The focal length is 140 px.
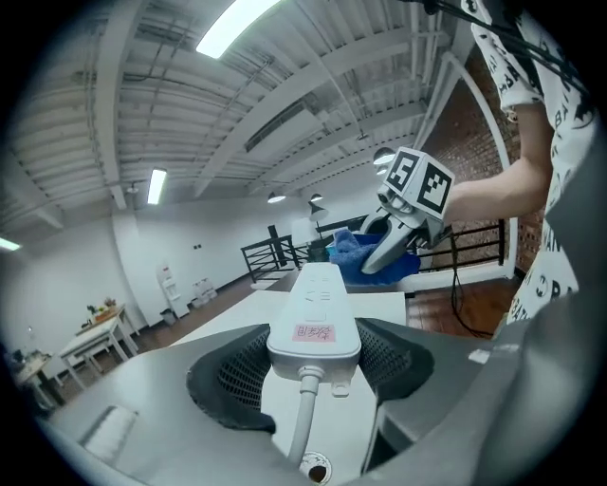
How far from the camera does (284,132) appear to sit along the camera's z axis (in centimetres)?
202.1

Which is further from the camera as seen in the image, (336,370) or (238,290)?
(238,290)

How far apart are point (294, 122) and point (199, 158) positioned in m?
1.99

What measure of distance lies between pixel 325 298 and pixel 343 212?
5266 millimetres

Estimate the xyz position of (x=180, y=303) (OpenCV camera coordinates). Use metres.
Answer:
(-2.784, 1.308, 2.415)

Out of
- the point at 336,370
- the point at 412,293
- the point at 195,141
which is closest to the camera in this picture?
the point at 336,370

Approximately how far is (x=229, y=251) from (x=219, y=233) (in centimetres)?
58.5

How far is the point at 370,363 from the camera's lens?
0.07 metres

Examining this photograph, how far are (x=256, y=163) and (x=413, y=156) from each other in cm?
398.7

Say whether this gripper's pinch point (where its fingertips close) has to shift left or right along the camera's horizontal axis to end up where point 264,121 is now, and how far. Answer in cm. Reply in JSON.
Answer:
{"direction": "left", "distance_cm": 63.1}

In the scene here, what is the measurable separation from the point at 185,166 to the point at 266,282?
2.96 m

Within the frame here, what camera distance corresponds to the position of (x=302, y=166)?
4.16m

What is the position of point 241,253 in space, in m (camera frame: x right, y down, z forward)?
(-1.997, 0.299, 4.131)

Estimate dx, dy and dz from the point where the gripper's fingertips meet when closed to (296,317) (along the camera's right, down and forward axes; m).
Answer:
(-0.015, -0.003, -0.019)

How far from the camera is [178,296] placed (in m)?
2.42

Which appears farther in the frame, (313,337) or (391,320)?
(391,320)

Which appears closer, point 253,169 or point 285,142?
point 285,142

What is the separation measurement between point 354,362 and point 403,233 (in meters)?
0.17

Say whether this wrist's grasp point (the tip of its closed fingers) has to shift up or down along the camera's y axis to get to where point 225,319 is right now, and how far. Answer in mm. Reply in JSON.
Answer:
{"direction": "down", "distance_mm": 313}

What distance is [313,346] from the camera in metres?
0.07

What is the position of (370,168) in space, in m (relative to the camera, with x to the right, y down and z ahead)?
(2.203, -2.632, 4.396)

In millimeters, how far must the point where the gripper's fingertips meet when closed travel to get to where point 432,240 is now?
184

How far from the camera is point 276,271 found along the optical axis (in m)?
3.13

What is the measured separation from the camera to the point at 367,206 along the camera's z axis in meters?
4.68

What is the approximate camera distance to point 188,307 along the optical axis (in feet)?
8.69

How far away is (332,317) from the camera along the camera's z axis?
8.9cm

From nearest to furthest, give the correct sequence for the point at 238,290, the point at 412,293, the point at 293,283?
the point at 412,293 → the point at 293,283 → the point at 238,290
